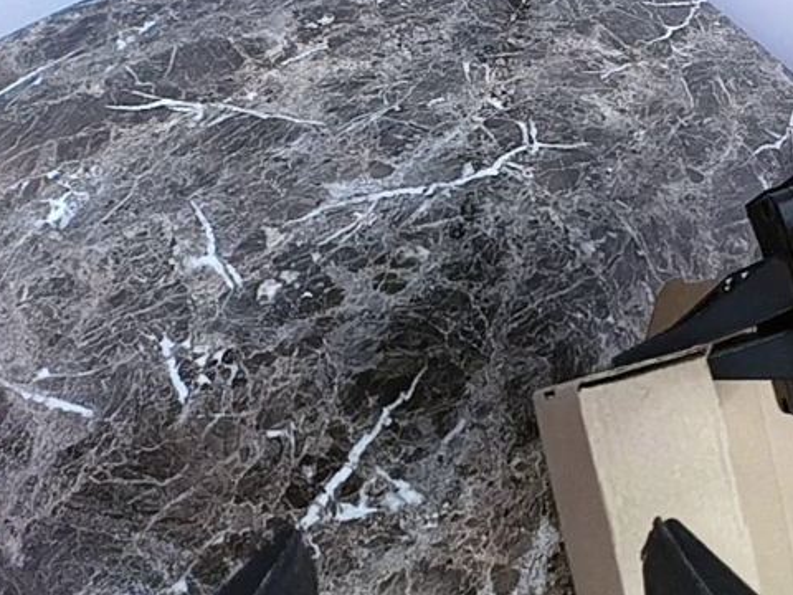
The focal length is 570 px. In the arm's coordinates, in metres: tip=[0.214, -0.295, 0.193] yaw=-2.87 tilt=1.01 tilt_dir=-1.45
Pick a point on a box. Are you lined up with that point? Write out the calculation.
Box: at (645, 442)
Where the gripper would land, going straight down: (397, 573)
Error right in the picture ≈ 0.069 m
Error up in the picture ≈ 0.038 m
Picture right, in the arm's axes = (cos(yaw), sin(yaw)) = (cos(-2.87), sin(-2.87)) = (-0.963, -0.268)
Picture up, in the arm's axes = (-sin(yaw), cos(yaw)) = (0.268, -0.963)
Move = error right * picture right + error up * picture up = 0.069 * (-0.963, -0.268) + 0.038 * (0.268, -0.963) = (-0.056, -0.055) m
Target = tip + move = (0.214, -0.295) + (-0.056, -0.055) = (0.158, -0.350) m
Length of the move = sqrt((-0.056)^2 + (-0.055)^2) = 0.078 m
Lined up (within 0.02 m)? 0.078 >= 0.02, so no
